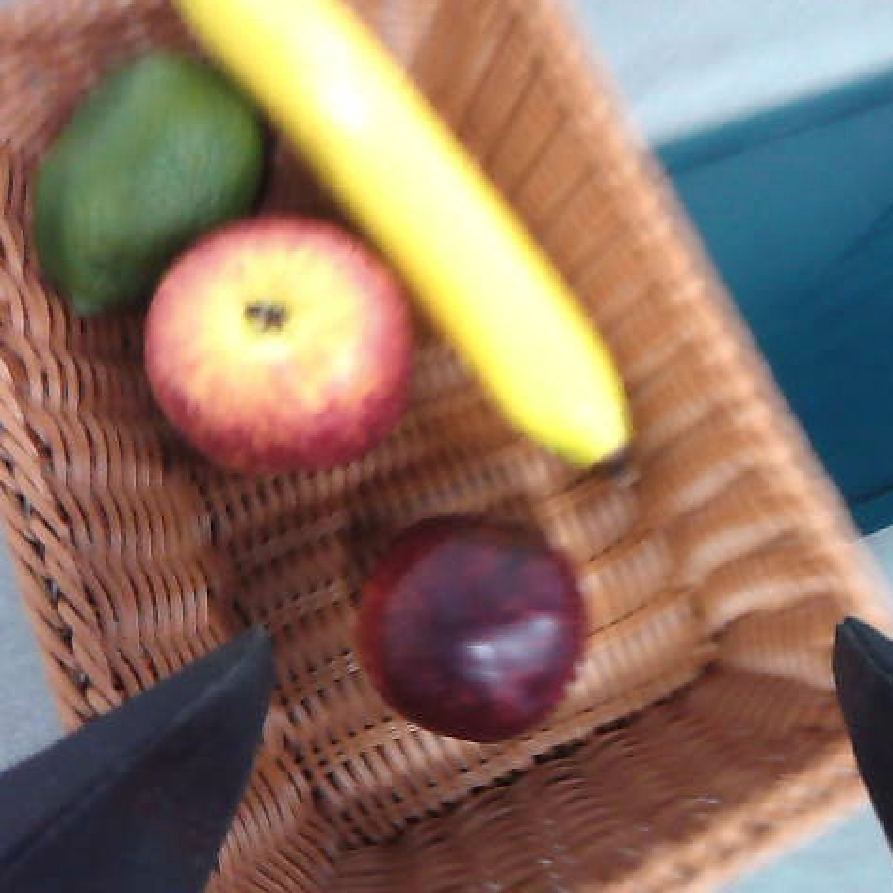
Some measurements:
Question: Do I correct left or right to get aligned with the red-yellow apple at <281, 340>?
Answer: Left.

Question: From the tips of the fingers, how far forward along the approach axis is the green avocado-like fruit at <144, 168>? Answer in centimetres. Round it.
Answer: 15 cm.

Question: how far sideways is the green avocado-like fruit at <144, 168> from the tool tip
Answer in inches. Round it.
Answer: 5 in to the left.

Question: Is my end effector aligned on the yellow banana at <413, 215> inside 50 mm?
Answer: Nope.

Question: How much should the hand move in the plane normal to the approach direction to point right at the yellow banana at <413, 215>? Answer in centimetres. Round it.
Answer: 4 cm to the left and 4 cm up.

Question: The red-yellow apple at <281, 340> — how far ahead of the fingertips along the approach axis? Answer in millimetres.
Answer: 108 mm.

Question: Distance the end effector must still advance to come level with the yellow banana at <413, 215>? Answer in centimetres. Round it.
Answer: 16 cm.

